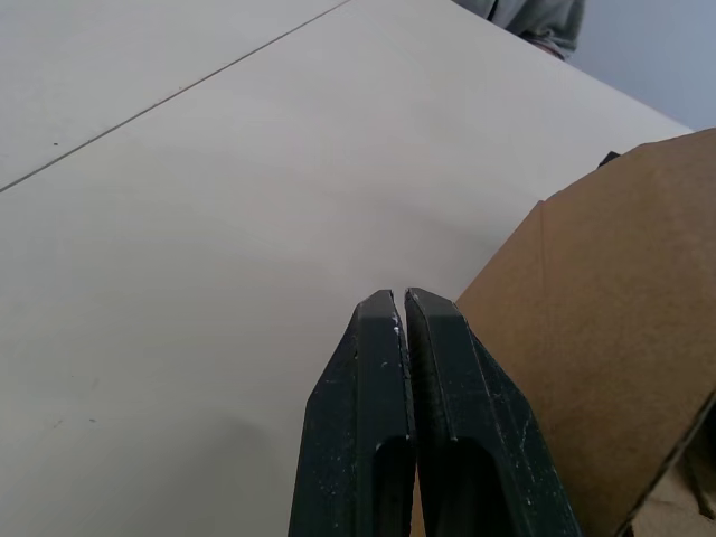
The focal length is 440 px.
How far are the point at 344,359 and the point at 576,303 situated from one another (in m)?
0.05

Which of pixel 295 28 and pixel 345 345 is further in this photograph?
pixel 295 28

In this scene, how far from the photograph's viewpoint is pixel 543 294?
10.1cm

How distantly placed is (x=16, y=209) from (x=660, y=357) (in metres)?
0.20

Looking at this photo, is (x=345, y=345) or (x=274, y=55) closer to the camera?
(x=345, y=345)

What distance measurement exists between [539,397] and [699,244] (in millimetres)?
38

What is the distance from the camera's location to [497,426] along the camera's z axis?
59 millimetres

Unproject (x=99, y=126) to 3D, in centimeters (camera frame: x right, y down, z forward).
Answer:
(-12.0, -6.5, 20.3)

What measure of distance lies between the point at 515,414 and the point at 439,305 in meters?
0.02

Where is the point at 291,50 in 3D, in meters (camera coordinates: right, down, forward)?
(-0.045, -0.146, 0.297)

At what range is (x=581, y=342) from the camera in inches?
3.14

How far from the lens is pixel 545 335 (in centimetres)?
9.1

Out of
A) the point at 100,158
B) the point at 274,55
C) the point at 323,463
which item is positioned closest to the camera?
the point at 323,463

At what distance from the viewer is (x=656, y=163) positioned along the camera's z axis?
0.310 ft

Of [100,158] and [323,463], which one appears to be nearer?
[323,463]

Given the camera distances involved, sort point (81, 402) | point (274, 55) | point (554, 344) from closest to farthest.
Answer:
point (554, 344), point (81, 402), point (274, 55)

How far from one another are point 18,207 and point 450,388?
176 millimetres

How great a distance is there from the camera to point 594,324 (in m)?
0.08

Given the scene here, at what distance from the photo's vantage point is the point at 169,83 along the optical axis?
24.1 cm

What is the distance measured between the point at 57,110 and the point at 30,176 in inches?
1.97

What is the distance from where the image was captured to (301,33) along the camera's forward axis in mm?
321

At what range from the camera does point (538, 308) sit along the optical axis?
0.10 metres

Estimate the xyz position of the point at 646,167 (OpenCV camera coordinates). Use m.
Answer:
(0.063, -0.022, 0.096)
